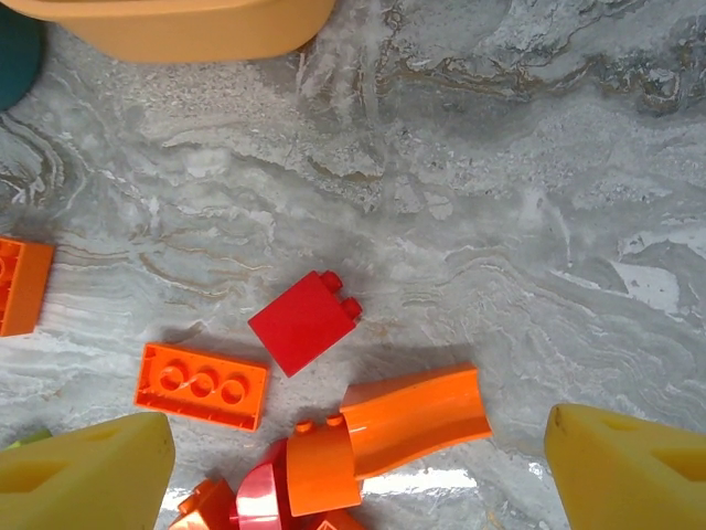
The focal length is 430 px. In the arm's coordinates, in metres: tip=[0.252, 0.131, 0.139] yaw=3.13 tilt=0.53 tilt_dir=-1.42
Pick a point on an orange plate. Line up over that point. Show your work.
Orange plate: pixel (202, 385)
Going straight down, the gripper lands at: (381, 355)
Offset right in the image ≈ -0.090 m
Offset up in the image ≈ -0.013 m
Image right, in the arm's axes = (cos(yaw), sin(yaw)) = (cos(3.13), sin(3.13)) = (-1.000, 0.012)
Image up, in the arm's axes = (-sin(yaw), cos(yaw)) = (-0.012, -1.000)
Move = offset right · image right + offset up · image up = -0.090 · (-1.000, 0.012) + (-0.013) · (-0.012, -1.000) = (0.090, 0.012) m
Target = tip + move = (0.252, 0.131) + (0.090, 0.012) = (0.342, 0.143) m
Length of the move = √(0.090² + 0.012²) = 0.091 m
Lined up to begin with (within 0.02 m)? 0.091 ≥ 0.02, so no
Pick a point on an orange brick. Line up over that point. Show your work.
Orange brick: pixel (25, 262)
Going straight down, the gripper lands at: (381, 355)
Offset right in the image ≈ -0.177 m
Offset up in the image ≈ 0.050 m
Image right, in the arm's axes = (cos(yaw), sin(yaw)) = (cos(3.13), sin(3.13)) = (-1.000, 0.012)
Image up, in the arm's axes = (-sin(yaw), cos(yaw)) = (-0.012, -1.000)
Move = offset right · image right + offset up · image up = -0.177 · (-1.000, 0.012) + 0.050 · (-0.012, -1.000) = (0.176, -0.052) m
Target = tip + move = (0.252, 0.131) + (0.176, -0.052) = (0.428, 0.079) m
Length of the move = √(0.176² + (-0.052)²) = 0.184 m
Lined up to begin with (within 0.02 m)? 0.184 ≥ 0.02, so no
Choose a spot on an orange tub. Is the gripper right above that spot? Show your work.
Orange tub: pixel (134, 30)
Going straight down, the gripper lands at: (381, 355)
Offset right in the image ≈ -0.100 m
Offset up in the image ≈ 0.145 m
Image right, in the arm's axes = (cos(yaw), sin(yaw)) = (cos(3.13), sin(3.13)) = (-1.000, 0.012)
Image up, in the arm's axes = (-sin(yaw), cos(yaw)) = (-0.012, -1.000)
Move = offset right · image right + offset up · image up = -0.100 · (-1.000, 0.012) + 0.145 · (-0.012, -1.000) = (0.098, -0.146) m
Target = tip + move = (0.252, 0.131) + (0.098, -0.146) = (0.350, -0.015) m
Length of the move = √(0.098² + (-0.146)²) = 0.176 m
Lined up (within 0.02 m)? 0.176 ≥ 0.02, so no
